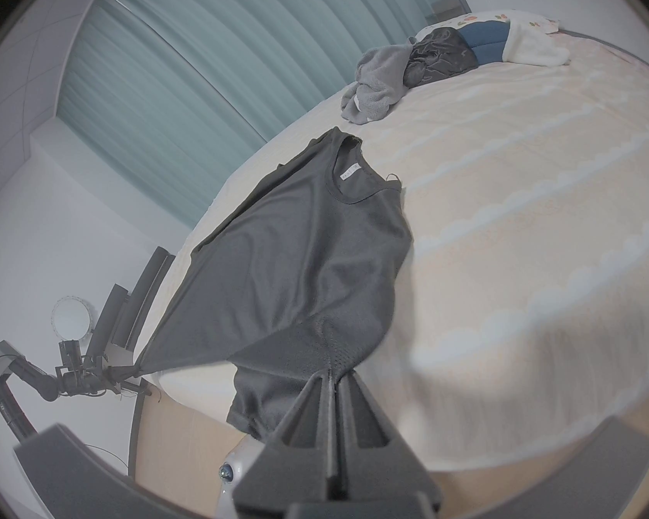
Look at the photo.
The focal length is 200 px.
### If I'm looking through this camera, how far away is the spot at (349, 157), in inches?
11.6 in

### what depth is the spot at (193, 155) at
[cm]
168.1 cm

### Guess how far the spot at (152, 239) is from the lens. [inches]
78.0 in

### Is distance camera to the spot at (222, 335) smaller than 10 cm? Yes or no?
no

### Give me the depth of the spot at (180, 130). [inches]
57.6 in

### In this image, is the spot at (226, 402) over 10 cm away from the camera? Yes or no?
yes

